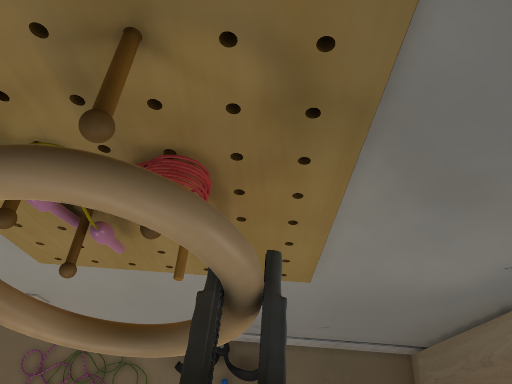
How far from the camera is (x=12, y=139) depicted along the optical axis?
0.450 meters

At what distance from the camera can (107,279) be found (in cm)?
100.3

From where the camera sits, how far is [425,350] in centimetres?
138.8

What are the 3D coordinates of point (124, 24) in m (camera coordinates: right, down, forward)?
(-0.107, -0.136, 0.305)

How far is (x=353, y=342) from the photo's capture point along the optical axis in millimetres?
1449

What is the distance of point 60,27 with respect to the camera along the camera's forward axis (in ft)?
1.023

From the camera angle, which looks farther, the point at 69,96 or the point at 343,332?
the point at 343,332

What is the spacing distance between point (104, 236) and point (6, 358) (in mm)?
1391

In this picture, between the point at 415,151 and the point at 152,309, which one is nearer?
the point at 415,151

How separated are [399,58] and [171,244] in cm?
49.7

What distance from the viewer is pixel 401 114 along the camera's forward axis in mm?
409

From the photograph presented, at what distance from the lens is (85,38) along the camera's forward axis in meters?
0.319

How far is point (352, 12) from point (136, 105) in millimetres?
225

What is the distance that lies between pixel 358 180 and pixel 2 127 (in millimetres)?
446

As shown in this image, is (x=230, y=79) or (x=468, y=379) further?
(x=468, y=379)

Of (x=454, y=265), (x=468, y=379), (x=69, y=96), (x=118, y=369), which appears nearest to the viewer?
(x=69, y=96)

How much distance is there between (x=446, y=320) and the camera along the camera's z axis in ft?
3.602

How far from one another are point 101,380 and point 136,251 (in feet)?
3.373

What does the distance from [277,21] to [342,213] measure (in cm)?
37.4

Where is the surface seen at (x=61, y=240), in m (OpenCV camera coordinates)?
(-0.368, 0.092, 0.711)

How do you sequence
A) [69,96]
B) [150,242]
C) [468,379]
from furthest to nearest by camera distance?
[468,379], [150,242], [69,96]

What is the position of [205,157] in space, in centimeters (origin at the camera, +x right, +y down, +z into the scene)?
(-6.1, -4.1, 45.2)

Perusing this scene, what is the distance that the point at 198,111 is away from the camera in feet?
1.263
